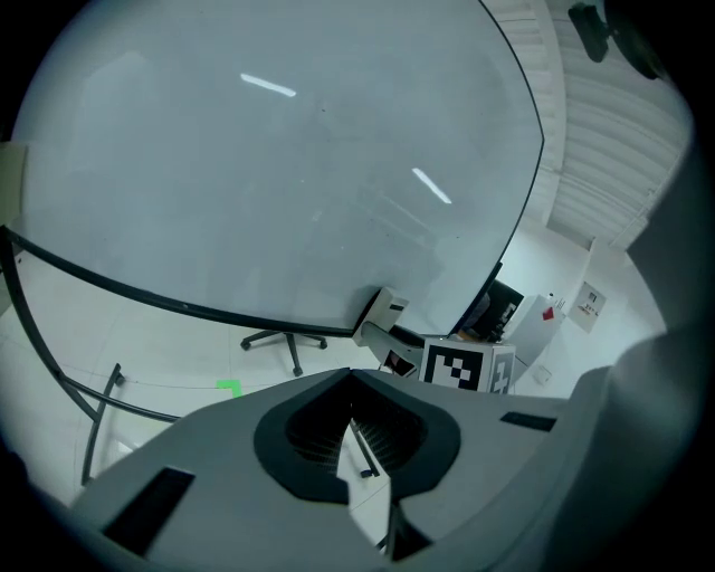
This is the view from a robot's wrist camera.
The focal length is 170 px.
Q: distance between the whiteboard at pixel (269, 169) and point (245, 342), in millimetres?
1191 mm.
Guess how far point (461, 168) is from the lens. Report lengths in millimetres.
229 mm.
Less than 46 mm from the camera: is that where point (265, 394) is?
Nope.
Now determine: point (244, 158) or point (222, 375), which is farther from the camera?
Point (222, 375).
